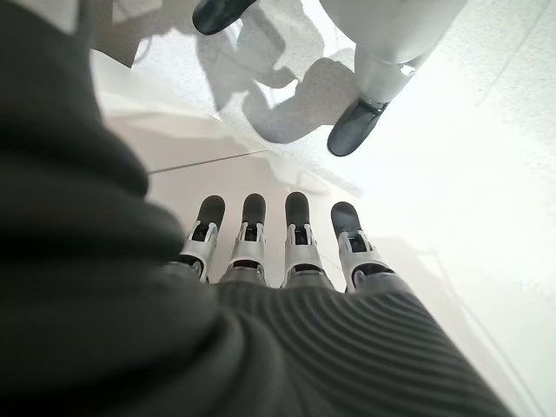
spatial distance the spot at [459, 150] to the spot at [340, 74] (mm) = 268
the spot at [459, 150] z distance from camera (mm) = 488
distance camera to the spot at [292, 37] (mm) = 513
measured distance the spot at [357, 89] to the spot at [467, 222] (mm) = 341
